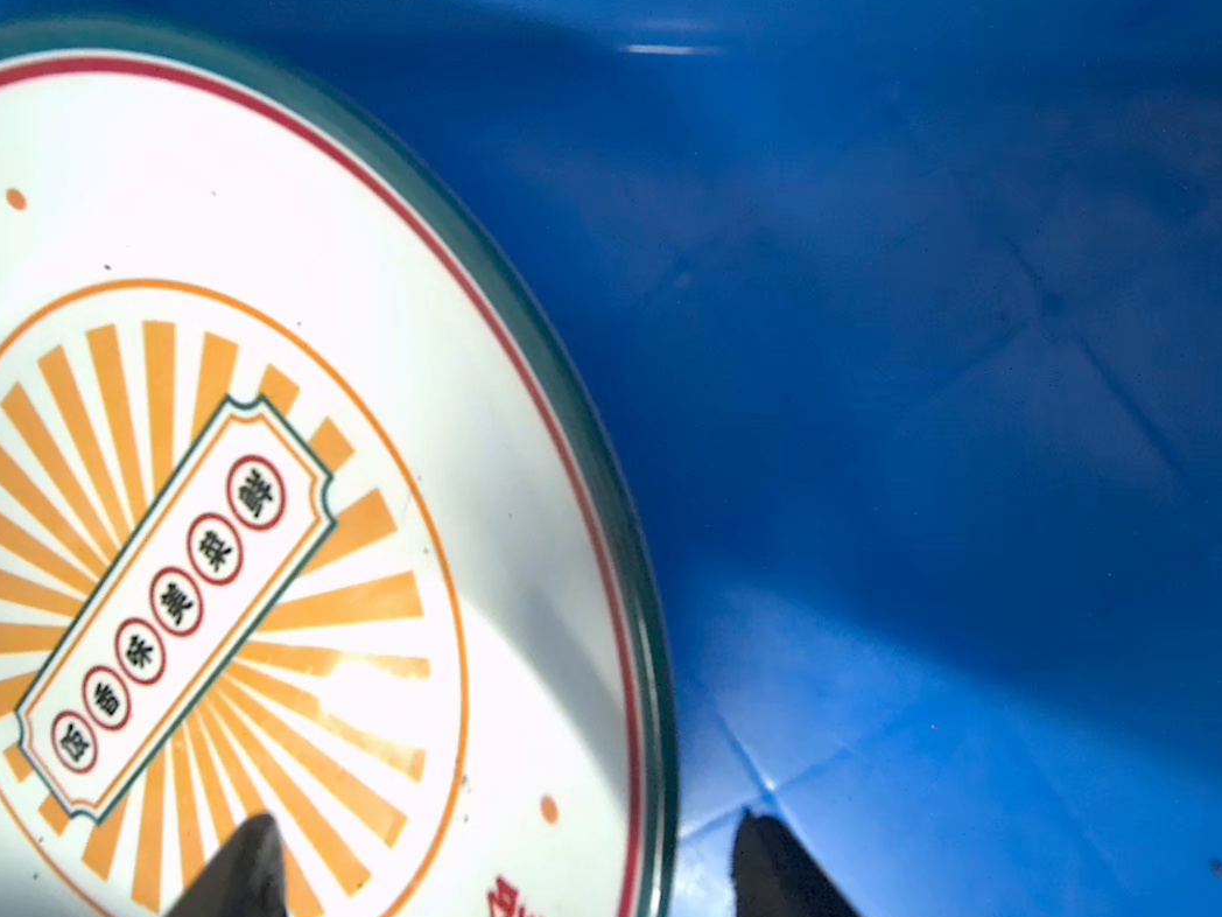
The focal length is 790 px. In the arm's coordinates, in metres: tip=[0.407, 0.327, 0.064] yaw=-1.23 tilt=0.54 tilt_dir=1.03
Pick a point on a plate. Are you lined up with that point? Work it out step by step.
Plate: at (164, 579)
Where the gripper would land: (550, 788)
Error right in the image: about -0.077 m
Error up in the image: about 0.019 m
Image right, in the arm's axes = (cos(yaw), sin(yaw)) = (cos(-1.23), sin(-1.23)) = (0.334, -0.942)
Image up, in the arm's axes = (-sin(yaw), cos(yaw)) = (0.942, 0.334)
Move = error right * image right + error up * image up = -0.077 * (0.334, -0.942) + 0.019 * (0.942, 0.334) = (-0.008, 0.079) m
Target = tip + move = (0.407, 0.327) + (-0.008, 0.079) = (0.399, 0.406) m
Length of the move = sqrt((-0.008)^2 + 0.079^2) = 0.079 m
Lined up (within 0.02 m)? 0.079 >= 0.02, so no
